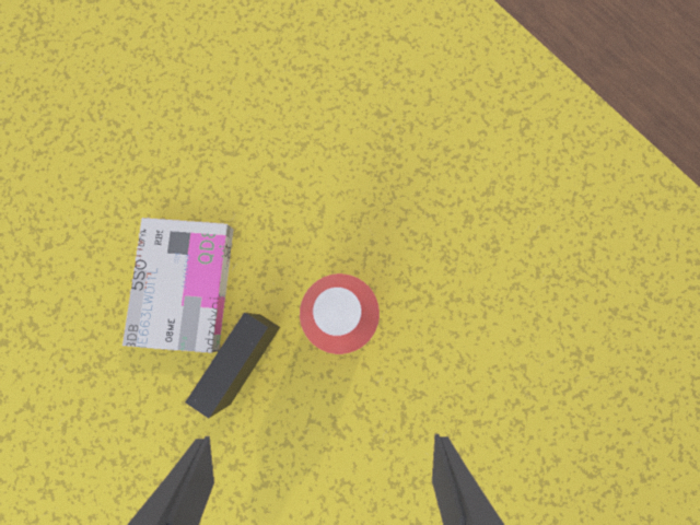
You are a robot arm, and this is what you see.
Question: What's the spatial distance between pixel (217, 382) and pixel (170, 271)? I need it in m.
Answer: 0.117

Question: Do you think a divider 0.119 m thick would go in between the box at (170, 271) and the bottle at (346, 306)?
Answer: No

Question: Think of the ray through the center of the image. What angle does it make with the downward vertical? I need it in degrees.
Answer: 9

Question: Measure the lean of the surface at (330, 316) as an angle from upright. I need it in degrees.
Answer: 90

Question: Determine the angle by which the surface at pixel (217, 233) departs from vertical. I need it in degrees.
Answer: 90

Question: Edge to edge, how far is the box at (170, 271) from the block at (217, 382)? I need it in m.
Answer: 0.013

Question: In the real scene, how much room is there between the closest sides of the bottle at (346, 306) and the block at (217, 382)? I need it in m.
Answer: 0.031

